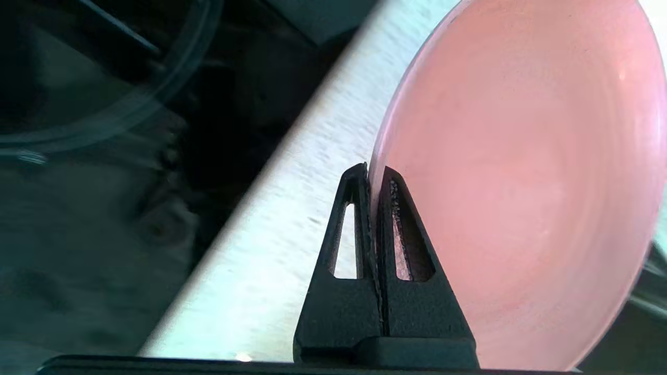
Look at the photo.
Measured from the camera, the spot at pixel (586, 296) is 19.8 cm away.
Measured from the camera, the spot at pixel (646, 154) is 19.4 cm away.
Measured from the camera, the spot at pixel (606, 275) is 20.0 cm away.
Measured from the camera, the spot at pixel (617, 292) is 19.8 cm away.
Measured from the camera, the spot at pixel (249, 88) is 18.3 cm away.
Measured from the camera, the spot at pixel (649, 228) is 19.6 cm away.
